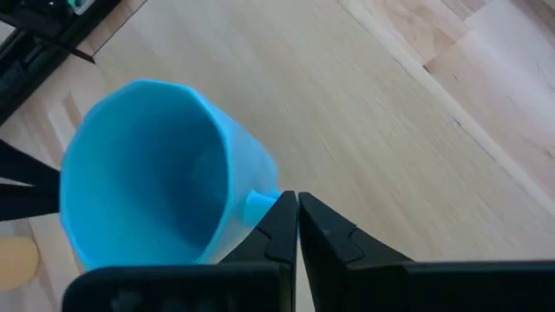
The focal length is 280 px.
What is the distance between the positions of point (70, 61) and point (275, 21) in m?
0.295

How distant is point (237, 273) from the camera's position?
1.37 inches

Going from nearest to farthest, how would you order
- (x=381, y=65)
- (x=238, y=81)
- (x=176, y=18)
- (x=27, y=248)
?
(x=381, y=65)
(x=238, y=81)
(x=176, y=18)
(x=27, y=248)

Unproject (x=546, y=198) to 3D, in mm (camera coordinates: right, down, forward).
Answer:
(179, 29, 185)

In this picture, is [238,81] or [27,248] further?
[27,248]

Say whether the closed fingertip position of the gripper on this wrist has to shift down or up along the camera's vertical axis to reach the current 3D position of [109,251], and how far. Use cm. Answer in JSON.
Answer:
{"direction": "down", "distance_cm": 2.6}

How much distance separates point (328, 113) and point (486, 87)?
12.0 centimetres

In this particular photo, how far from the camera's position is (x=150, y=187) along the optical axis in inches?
6.60

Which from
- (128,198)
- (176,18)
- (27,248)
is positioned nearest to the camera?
(128,198)

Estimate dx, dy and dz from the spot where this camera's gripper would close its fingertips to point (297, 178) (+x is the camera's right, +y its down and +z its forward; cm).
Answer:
(0.4, -0.2, 8.7)

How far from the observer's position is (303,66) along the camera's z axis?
204 millimetres

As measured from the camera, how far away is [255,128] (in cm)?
21.1

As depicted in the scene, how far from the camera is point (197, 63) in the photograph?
0.769ft

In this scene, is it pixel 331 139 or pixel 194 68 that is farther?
pixel 194 68

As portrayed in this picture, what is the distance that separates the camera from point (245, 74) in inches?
8.61

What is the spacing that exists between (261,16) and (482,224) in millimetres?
205

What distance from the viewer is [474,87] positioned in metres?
0.206

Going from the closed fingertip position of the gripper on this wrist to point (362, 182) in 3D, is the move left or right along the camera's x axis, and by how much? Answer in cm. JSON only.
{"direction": "right", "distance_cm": 4.5}

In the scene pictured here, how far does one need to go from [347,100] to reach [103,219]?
0.159 meters

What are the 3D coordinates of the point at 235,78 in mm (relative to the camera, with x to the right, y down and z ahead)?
(-32, -60, 221)

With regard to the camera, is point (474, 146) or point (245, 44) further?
point (245, 44)

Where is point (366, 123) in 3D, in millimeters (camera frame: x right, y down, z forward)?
(59, -21, 186)

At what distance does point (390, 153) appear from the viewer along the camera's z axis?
178mm

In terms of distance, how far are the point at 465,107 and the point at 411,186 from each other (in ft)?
0.283

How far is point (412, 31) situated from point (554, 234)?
0.542 feet

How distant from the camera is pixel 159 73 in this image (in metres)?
0.246

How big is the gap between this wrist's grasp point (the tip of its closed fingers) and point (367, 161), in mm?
89
